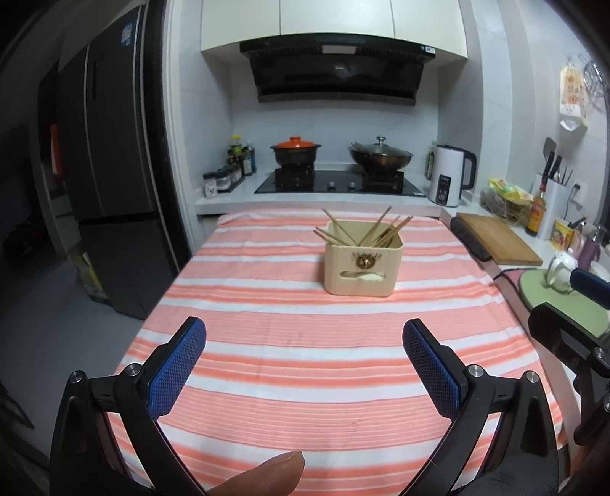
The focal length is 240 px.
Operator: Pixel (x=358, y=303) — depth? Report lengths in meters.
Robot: 0.45 m from the camera.
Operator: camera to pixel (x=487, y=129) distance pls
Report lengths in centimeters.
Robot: It's roughly 64 cm from the lens.
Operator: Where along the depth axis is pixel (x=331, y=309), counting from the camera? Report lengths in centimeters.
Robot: Roughly 44 cm.
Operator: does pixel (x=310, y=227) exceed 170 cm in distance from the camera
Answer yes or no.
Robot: No.
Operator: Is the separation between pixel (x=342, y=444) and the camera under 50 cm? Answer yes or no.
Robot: Yes.
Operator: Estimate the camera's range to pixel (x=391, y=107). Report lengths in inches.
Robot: Maybe 41 in.
